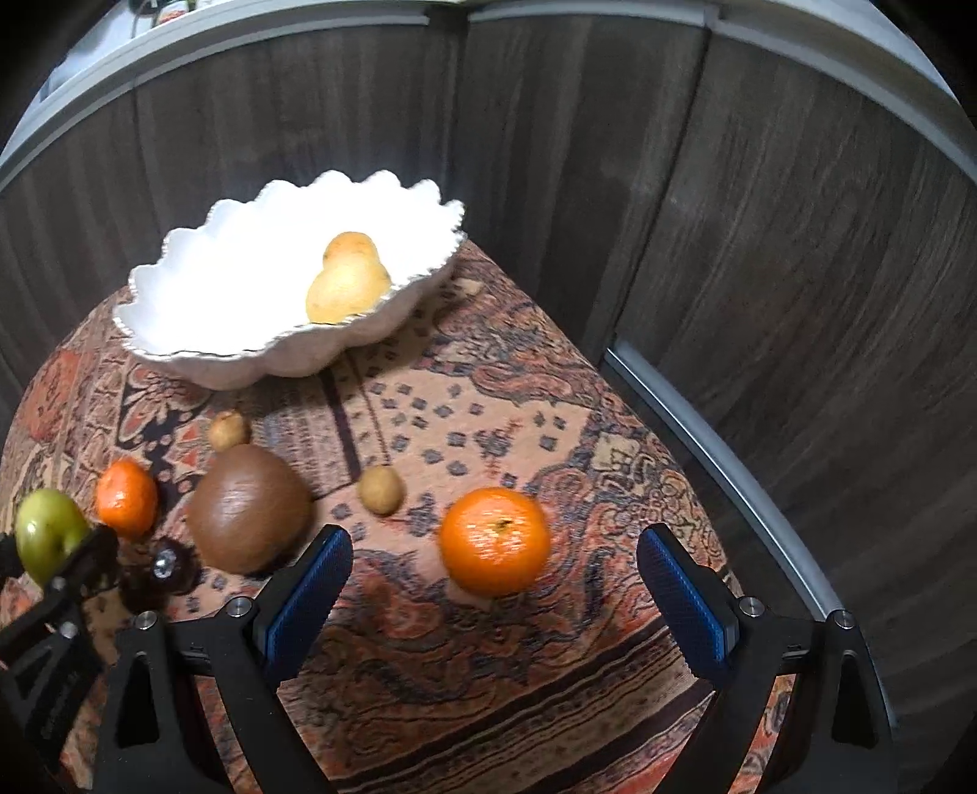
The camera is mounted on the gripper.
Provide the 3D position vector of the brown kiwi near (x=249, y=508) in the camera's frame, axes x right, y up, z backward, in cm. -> (-9.9, -3.6, -12.7)
